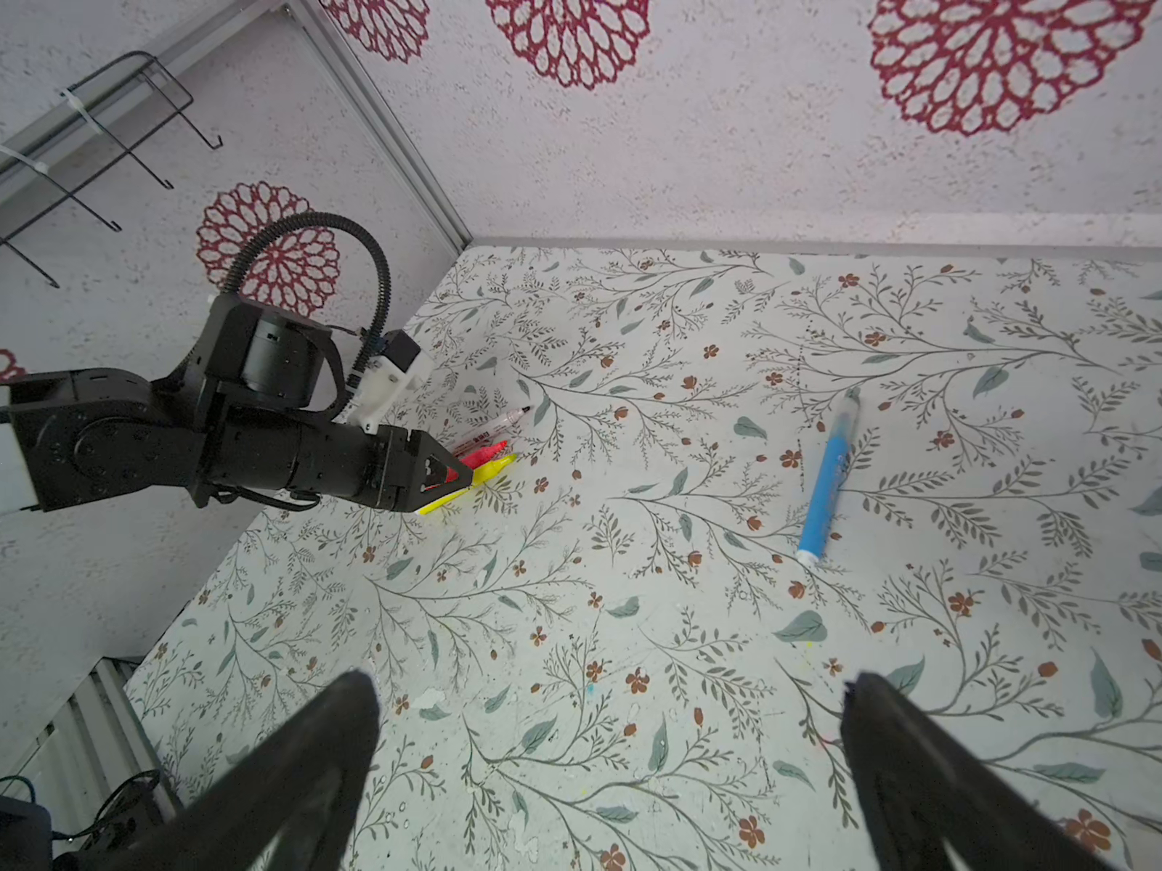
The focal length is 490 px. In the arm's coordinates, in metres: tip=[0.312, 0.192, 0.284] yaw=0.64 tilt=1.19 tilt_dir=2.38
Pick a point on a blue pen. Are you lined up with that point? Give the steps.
Blue pen: pixel (829, 483)
Going straight down, the gripper lands at: (783, 800)
Offset right in the image ≈ 0.076 m
Offset up in the image ≈ 0.177 m
Image right, in the arm's axes = (cos(yaw), sin(yaw)) = (cos(0.64), sin(0.64)) = (0.802, 0.597)
Image up, in the arm's axes = (-sin(yaw), cos(yaw)) = (-0.597, 0.802)
Move = offset right × image right + offset up × image up = 0.076 × (0.802, 0.597) + 0.177 × (-0.597, 0.802) = (-0.045, 0.187) m
Goal = tip + move = (0.312, 0.192) + (-0.045, 0.187) = (0.267, 0.379) m
Distance to move = √((-0.045)² + 0.187²) = 0.192 m
Lined up (within 0.02 m)? 0.192 ≥ 0.02, so no
